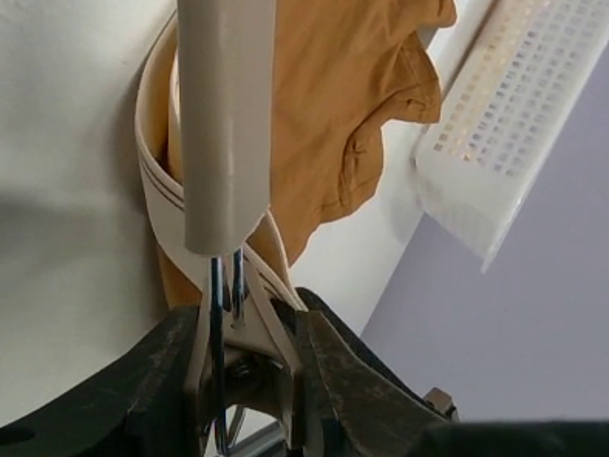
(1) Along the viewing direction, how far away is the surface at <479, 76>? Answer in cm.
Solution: Around 56.0 cm.
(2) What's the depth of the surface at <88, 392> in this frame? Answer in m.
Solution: I'd say 0.088 m.
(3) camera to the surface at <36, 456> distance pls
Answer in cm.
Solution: It's roughly 5.8 cm from the lens.
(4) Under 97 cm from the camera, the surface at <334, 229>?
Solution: Yes.
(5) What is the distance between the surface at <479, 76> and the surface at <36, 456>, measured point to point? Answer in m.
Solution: Approximately 0.558 m.
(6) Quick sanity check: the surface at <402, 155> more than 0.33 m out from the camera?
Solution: Yes.
